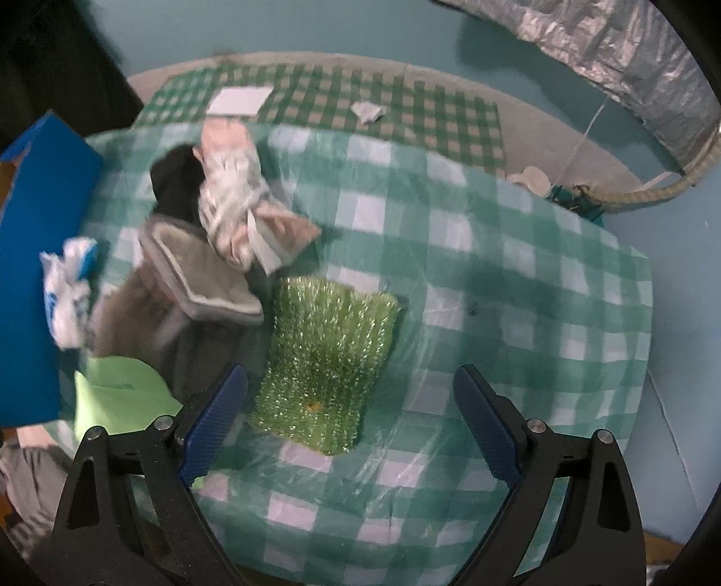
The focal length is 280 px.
If I drew a straight line from the glittery green sponge seen at 324,355 to the white paper seen at 239,100, how long would it be?
I'd say 80.6 cm.
Along the viewing direction, how far away is the glittery green sponge seen at 324,355?
Its depth is about 17.7 cm.
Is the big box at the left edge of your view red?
No, it's blue.
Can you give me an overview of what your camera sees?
I'm looking down at a table covered with a green and white checked cloth, with my two dark gripper fingers at the bottom of the view. A glittery green scrubber lies near the middle, and to its left are grey-brown fabric items, a pinkish bundle wrapped in white, a light green piece and a blue box. Behind the table are a pale blue wall and some silvery material at the top right.
What's the depth of the point at 558,246 in this frame?
Its depth is about 20.7 cm.
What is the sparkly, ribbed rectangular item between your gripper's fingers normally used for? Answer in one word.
Scrubbing
camera to the white paper seen at 239,100 distance pls
Approximately 62.3 cm.
